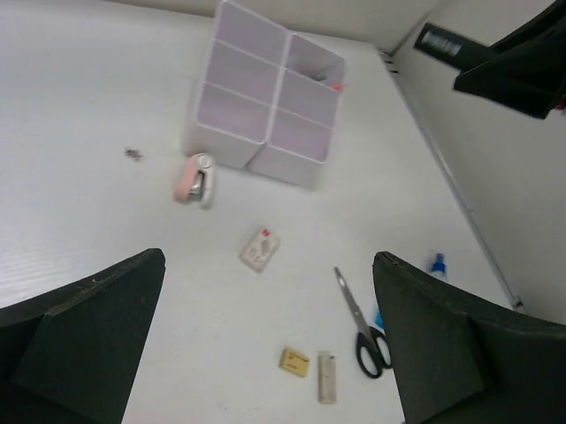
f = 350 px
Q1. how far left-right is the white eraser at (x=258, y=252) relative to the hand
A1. Left by 2.2 cm

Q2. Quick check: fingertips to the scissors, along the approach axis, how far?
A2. Approximately 9.0 cm

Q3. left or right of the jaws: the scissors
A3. Right

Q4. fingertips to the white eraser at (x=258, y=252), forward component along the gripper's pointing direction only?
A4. Approximately 16.3 cm

